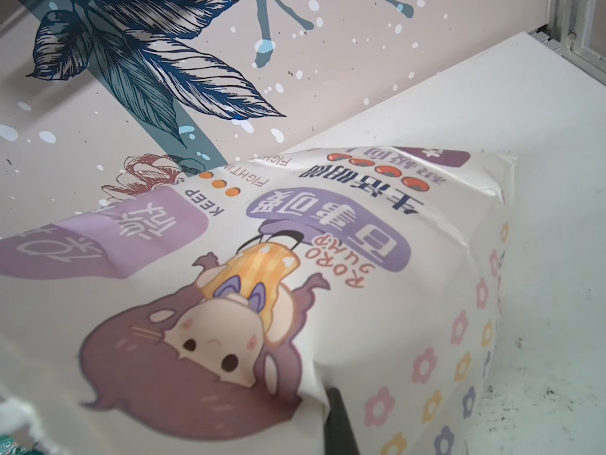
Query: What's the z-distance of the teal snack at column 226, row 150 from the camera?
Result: Not in this picture.
Query: Would you say the point at column 88, row 204 is behind the point at column 603, row 220, depth-wise, from the camera's view?
Result: Yep.
Query: distance camera the point at column 376, row 238
Result: ~0.133m.
